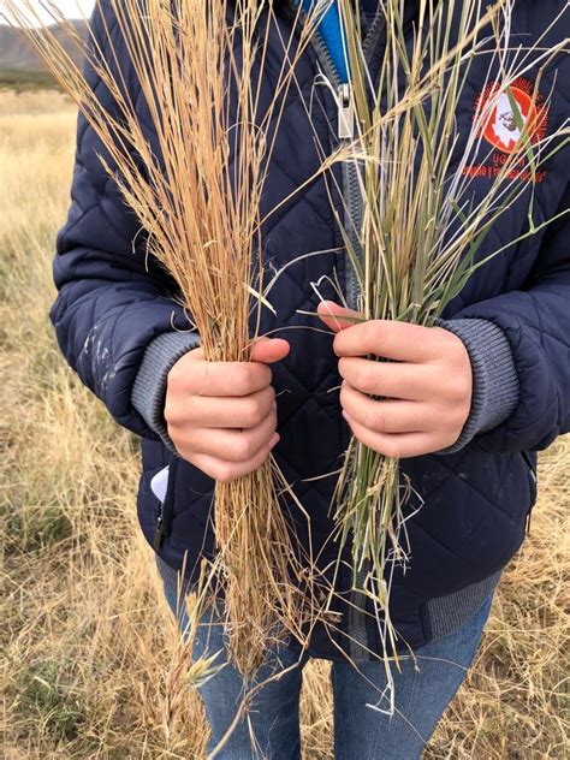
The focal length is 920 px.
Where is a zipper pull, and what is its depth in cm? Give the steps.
Location: (345, 112)
Edge pixels: (344, 83), (346, 138)
Size in pixels = √((346 − 344)² + (138 − 83)²) = 55 px
Actual size ≈ 4.4 cm
Depth = focal length × actual size / size in pixels = 920 × 4.4 / 55 = 73.6 cm
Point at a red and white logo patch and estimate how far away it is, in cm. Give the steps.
Location: (509, 130)
Edge pixels: (505, 176), (516, 79)
Size in pixels = √((516 − 505)² + (176 − 79)²) = 98 px
Actual size ≈ 8.1 cm
Depth = focal length × actual size / size in pixels = 920 × 8.1 / 98 = 76.0 cm
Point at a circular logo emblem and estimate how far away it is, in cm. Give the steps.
Location: (512, 116)
Edge pixels: (508, 152), (518, 79)
Size in pixels = √((518 − 508)² + (152 − 79)²) = 74 px
Actual size ≈ 6.1 cm
Depth = focal length × actual size / size in pixels = 920 × 6.1 / 74 = 75.8 cm
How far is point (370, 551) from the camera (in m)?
0.776
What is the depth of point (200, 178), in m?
0.681
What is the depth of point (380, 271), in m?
0.696
